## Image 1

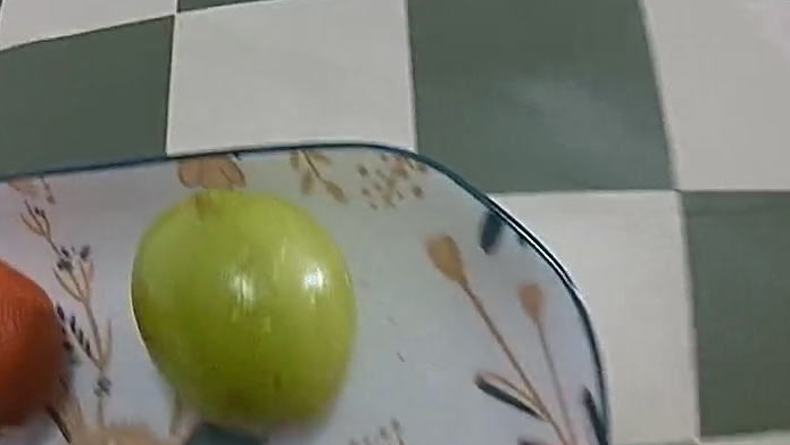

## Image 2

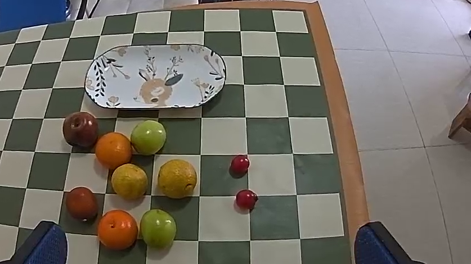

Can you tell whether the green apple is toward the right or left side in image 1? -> Left.
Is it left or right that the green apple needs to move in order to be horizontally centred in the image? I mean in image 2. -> Right.
